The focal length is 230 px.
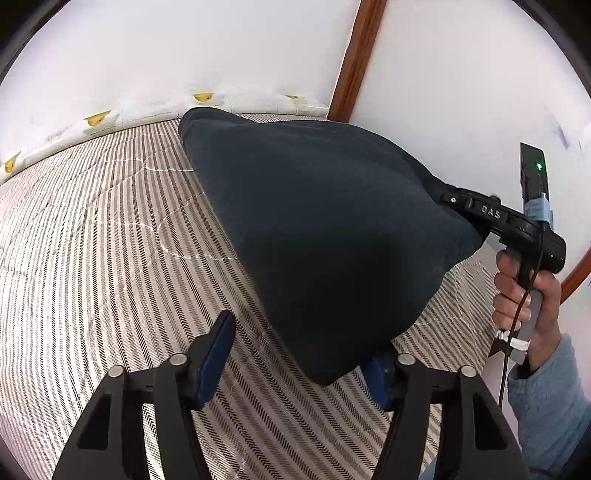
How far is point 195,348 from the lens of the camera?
0.268 feet

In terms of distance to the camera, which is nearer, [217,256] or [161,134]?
[217,256]

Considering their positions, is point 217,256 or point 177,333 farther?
point 217,256

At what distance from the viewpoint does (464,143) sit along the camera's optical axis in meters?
0.39

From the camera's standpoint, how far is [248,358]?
132 mm

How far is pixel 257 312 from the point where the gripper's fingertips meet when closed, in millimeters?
35

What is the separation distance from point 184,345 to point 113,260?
0.10 metres

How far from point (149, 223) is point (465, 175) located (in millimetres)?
641

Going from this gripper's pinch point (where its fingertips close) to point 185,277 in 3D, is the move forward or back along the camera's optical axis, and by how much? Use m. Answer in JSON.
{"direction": "forward", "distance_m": 0.027}

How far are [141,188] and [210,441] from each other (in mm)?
253

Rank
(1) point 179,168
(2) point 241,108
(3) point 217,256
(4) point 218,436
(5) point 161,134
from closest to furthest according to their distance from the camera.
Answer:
(4) point 218,436
(3) point 217,256
(1) point 179,168
(5) point 161,134
(2) point 241,108

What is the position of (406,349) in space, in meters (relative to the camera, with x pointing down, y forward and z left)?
(0.077, 0.161, -0.094)

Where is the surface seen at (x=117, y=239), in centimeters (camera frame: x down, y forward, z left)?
(-1.6, 16.1, 15.9)

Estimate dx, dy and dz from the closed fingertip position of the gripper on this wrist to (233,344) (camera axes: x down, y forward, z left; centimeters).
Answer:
(2.2, 0.5, 3.8)

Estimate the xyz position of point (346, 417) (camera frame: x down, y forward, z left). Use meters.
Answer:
(0.104, 0.118, -0.035)

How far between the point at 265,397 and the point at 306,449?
42 millimetres

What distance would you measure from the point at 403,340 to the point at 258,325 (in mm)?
121

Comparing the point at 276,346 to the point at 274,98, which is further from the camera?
the point at 274,98

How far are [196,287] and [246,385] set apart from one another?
0.256 feet

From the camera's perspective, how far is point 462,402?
4.7cm

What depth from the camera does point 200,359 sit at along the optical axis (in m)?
0.07

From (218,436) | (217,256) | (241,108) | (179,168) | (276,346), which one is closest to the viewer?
(218,436)

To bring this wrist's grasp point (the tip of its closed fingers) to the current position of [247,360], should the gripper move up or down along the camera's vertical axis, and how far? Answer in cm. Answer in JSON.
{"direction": "down", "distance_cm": 3.1}

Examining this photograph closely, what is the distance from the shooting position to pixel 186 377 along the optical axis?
0.07m

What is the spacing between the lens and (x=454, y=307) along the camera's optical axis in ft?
0.68

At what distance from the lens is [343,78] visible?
54.2 centimetres

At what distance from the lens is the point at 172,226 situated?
0.19 metres
